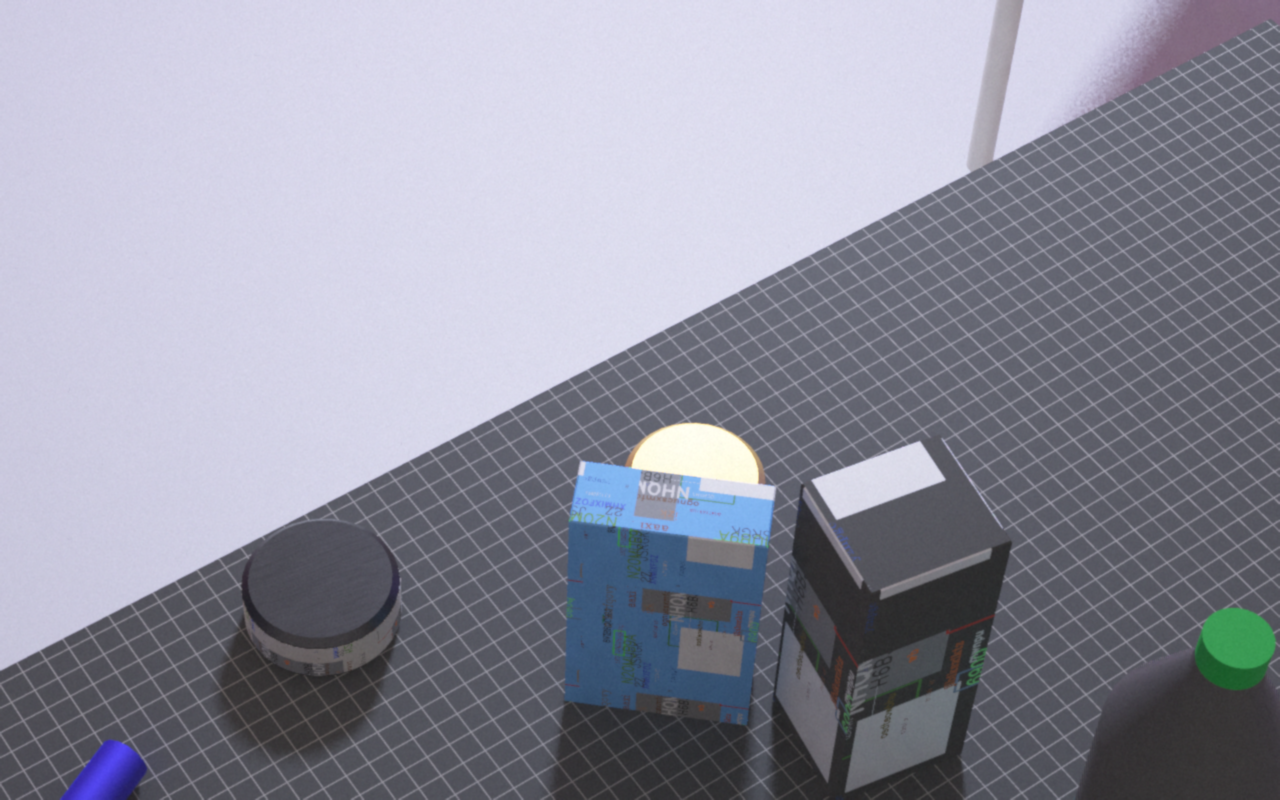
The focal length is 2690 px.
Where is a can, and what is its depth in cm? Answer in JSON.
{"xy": [321, 597], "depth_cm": 143.4}
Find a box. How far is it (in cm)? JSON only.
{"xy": [665, 591], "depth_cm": 134.8}
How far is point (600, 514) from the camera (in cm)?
131.7
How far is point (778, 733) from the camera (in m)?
1.43
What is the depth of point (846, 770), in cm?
138.1
